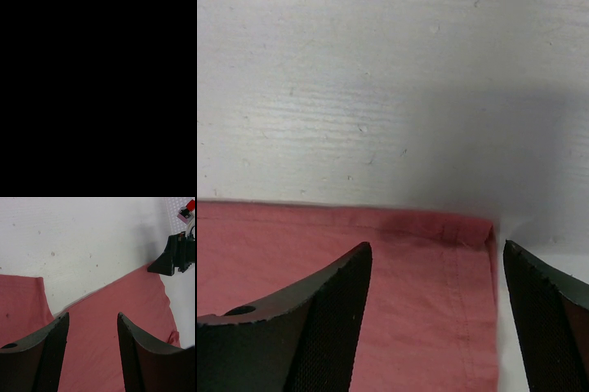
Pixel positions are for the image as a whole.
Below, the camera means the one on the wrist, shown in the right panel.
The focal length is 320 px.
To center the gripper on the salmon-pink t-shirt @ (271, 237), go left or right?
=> Left
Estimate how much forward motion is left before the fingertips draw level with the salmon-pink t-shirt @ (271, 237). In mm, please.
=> 11 mm
